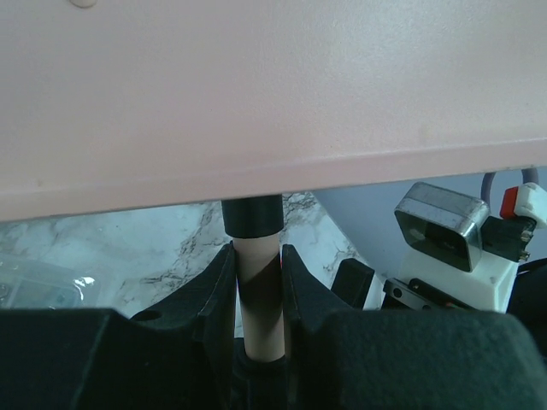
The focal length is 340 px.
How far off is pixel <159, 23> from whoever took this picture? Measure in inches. Approximately 3.0 in
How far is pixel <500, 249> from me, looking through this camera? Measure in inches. Approximately 6.7 in
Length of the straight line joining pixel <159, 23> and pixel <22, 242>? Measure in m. Approximately 0.260 m
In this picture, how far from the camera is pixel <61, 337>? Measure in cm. Approximately 3.2 cm
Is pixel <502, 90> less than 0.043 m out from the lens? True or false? False
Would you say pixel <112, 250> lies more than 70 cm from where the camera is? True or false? False
